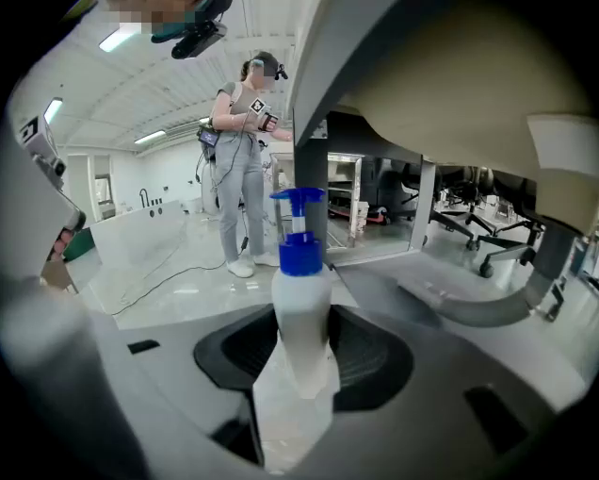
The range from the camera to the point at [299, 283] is 8.5 centimetres.
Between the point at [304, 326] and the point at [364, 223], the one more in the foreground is the point at [304, 326].
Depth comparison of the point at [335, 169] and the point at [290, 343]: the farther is the point at [335, 169].
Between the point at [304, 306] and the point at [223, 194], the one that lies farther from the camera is the point at [223, 194].
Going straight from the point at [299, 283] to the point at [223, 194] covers 86.9 centimetres.
